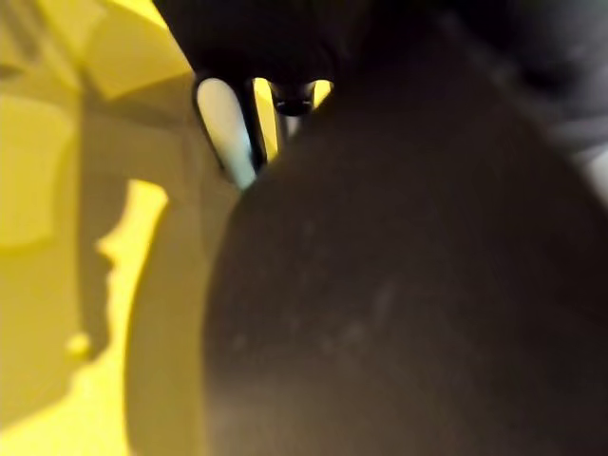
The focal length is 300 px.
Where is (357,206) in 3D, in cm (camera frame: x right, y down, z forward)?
(1.0, -0.8, 6.4)

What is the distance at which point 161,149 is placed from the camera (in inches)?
3.61

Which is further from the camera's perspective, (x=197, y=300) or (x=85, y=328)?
(x=197, y=300)

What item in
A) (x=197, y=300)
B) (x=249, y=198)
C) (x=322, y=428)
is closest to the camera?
(x=322, y=428)

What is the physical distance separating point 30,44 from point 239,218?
67 millimetres

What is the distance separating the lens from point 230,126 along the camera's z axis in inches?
3.83

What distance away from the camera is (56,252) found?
0.072m

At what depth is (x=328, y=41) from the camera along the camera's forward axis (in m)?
0.068

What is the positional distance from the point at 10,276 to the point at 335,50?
89mm

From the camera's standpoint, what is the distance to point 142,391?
0.100 m

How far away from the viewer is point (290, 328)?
71mm

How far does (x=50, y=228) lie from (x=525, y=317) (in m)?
0.101

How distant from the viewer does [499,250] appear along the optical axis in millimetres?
48

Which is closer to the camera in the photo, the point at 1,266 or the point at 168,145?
the point at 1,266

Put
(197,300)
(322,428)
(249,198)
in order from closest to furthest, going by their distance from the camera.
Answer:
(322,428) < (249,198) < (197,300)

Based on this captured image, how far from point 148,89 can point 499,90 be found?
9.3 centimetres

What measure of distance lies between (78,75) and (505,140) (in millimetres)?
104

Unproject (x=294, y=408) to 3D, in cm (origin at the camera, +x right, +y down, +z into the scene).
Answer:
(-0.3, 3.6, 6.6)

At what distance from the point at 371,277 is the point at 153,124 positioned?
0.081 meters

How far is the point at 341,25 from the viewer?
0.063m

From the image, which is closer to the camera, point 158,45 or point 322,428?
point 322,428

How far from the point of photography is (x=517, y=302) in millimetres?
46

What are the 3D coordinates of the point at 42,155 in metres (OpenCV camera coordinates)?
(-0.066, -0.022, 0.073)
